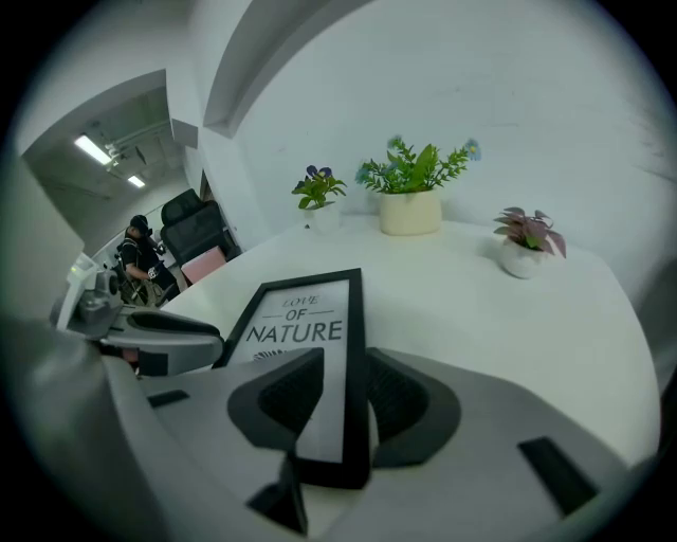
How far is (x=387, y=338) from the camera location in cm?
13.6

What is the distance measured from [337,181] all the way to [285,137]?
421mm

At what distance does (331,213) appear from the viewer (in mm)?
366

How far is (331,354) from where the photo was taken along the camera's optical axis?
0.125 m

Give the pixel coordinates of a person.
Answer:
(139, 258)

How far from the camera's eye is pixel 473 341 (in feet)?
0.355

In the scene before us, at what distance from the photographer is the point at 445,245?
0.236m

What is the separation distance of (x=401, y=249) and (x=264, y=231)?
1104mm

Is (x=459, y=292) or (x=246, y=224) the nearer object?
(x=459, y=292)

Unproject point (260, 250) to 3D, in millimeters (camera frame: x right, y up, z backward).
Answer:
(-229, 54, -421)

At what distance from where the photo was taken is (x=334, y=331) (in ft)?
0.471

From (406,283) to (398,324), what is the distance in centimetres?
6.2

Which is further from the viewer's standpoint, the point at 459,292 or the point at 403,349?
the point at 459,292

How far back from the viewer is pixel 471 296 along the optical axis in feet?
0.476

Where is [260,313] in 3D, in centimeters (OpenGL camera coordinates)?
(-10.2, -5.6, -18.5)

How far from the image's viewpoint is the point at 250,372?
6.5cm

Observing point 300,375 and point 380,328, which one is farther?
point 380,328

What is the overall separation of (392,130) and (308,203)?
26.1 cm
